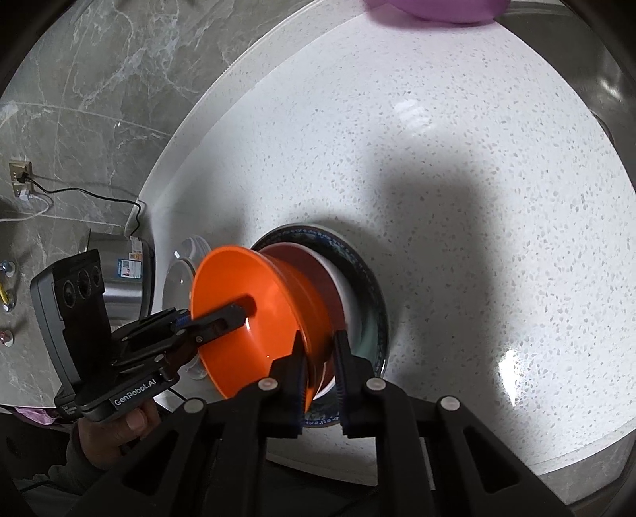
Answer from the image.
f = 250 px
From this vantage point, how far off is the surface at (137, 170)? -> 441 mm
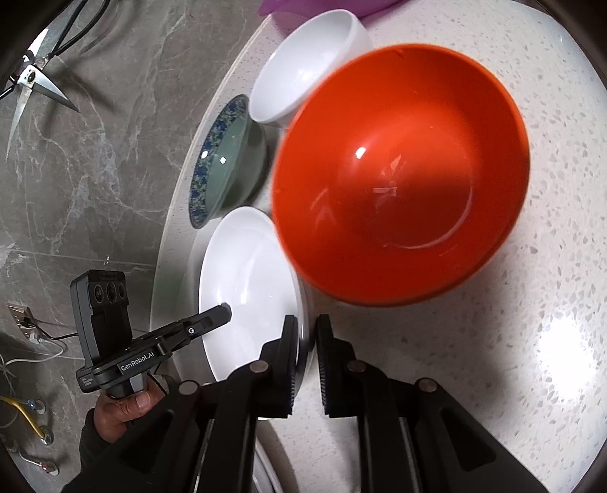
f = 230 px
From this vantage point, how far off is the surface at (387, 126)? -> 101 mm
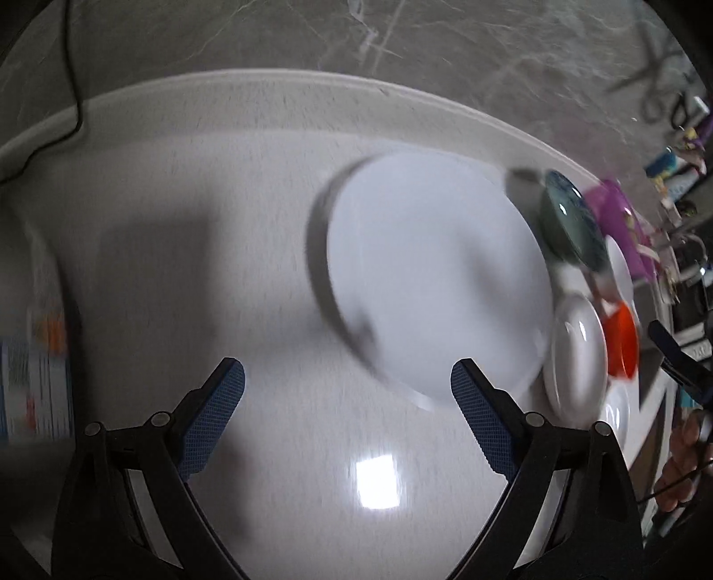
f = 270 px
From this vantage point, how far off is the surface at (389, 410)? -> 166 mm
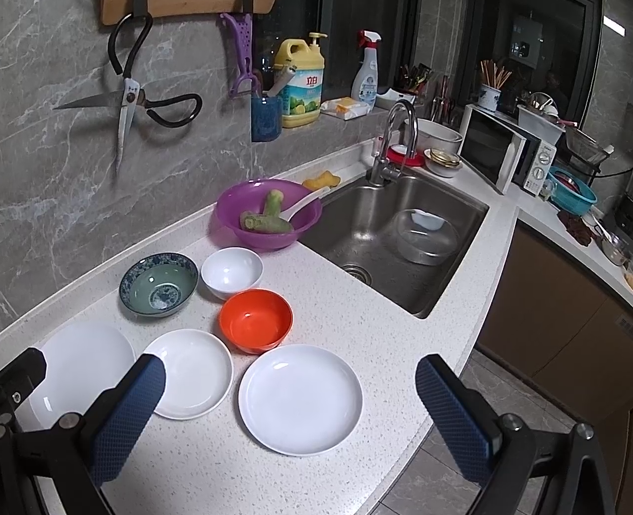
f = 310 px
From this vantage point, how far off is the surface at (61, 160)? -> 312 mm
